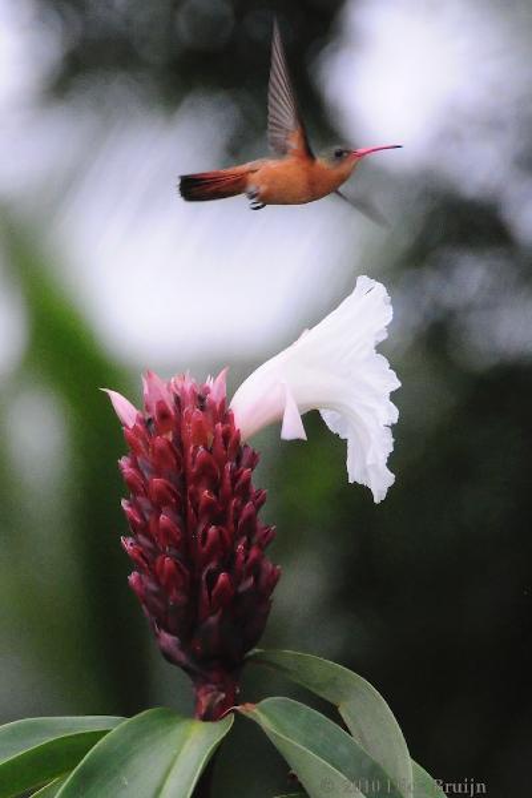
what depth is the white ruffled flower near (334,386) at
~626 mm.

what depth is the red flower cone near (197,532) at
~573 mm.

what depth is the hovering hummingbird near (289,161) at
~737 mm.

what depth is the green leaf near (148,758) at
~545 mm.

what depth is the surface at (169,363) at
~938 mm.

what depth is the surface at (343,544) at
~994 mm.

